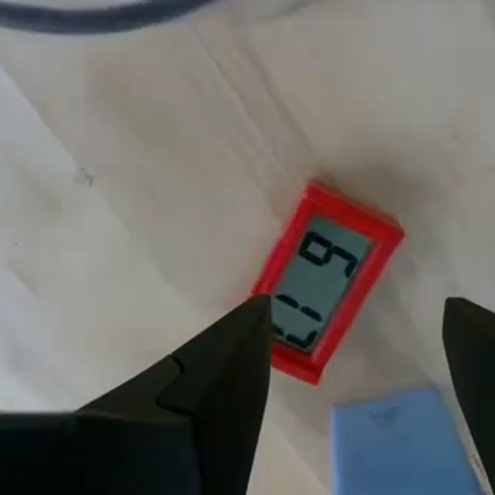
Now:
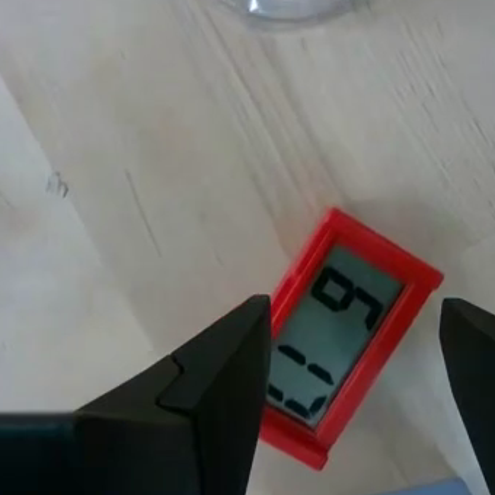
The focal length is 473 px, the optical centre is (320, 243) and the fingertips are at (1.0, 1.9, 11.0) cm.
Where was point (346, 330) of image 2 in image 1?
[329, 279]
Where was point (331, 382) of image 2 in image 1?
[320, 319]
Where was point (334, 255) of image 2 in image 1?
[313, 222]
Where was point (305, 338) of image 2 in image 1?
[296, 288]
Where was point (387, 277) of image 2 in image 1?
[360, 237]
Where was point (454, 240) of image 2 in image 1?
[420, 197]
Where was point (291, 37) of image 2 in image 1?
[263, 30]
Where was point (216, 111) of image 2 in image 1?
[205, 104]
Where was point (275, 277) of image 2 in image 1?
[269, 238]
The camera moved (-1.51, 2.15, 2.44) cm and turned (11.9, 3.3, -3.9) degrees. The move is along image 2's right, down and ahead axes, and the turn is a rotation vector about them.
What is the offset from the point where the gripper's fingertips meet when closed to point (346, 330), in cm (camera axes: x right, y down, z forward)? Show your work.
Match in image 1: (329, 279)
Lens distortion: small
Corrected for the turn = (329, 279) rotated by (-11.9, -3.3, 3.9) degrees = (295, 381)
Disparity in x = 295 - 346 = -51 px
Pixels from centre = 295 - 320 = -25 px
Depth = (focal length · move right - pixels from centre · move ahead) / disparity = (473 · (-1.51) - (-25) · 2.44) / (-51) = (-714.23 - (-61)) / (-51) = -653.23 / (-51) = 12.8 cm
Right of the camera = (x - centre x) · depth / focal length = (346 - 320) · 12.8 / 473 = 0.7 cm
Down from the camera = (y - centre y) · depth / focal length = (330 - 243) · 12.8 / 473 = 2.4 cm
Offset = (right, down, depth) - fingertips = (0.7, 2.4, 12.8) - (1.0, 1.9, 11.0) = (-0.3, 0.5, 1.8) cm
Would the fingertips close on that exact spot? no
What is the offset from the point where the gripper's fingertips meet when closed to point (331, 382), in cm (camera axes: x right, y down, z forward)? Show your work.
Match in image 1: (320, 319)
Lens distortion: small
Corrected for the turn = (320, 319) rotated by (-11.9, -3.3, 3.9) degrees = (283, 424)
Disparity in x = 283 - 331 = -48 px
Pixels from centre = 283 - 320 = -37 px
Depth = (focal length · move right - pixels from centre · move ahead) / disparity = (473 · (-1.51) - (-37) · 2.44) / (-48) = (-714.23 - (-90.28)) / (-48) = -623.95 / (-48) = 13.0 cm
Right of the camera = (x - centre x) · depth / focal length = (331 - 320) · 13.0 / 473 = 0.3 cm
Down from the camera = (y - centre y) · depth / focal length = (382 - 243) · 13.0 / 473 = 3.8 cm
Offset = (right, down, depth) - fingertips = (0.3, 3.8, 13.0) - (1.0, 1.9, 11.0) = (-0.7, 1.9, 2.0) cm
Would the fingertips close on that exact spot? no
